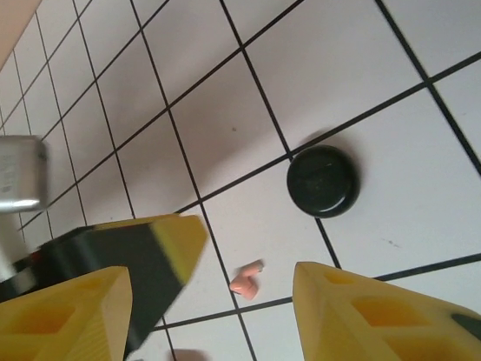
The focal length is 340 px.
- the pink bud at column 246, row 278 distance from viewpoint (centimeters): 27.9
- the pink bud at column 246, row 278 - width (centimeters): 2.0
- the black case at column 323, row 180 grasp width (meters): 0.047
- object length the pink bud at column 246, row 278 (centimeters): 3.0
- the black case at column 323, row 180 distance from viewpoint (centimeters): 22.4
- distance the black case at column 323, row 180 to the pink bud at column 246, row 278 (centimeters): 10.9
